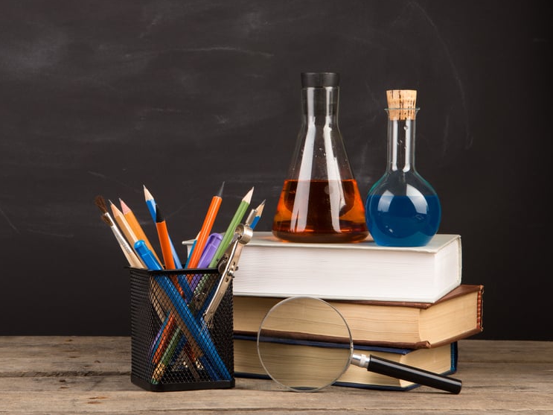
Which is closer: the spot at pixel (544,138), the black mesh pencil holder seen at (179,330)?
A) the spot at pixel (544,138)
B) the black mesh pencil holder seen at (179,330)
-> B)
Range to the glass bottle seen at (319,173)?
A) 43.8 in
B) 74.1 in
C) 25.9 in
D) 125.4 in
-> A)
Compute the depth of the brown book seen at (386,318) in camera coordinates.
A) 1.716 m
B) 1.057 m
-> B)
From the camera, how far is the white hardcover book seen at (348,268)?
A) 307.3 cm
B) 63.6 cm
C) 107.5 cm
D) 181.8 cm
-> C)
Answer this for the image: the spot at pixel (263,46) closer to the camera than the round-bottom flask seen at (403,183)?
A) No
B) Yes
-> A)
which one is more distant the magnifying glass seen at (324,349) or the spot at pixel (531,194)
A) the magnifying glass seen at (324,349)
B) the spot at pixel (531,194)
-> B)
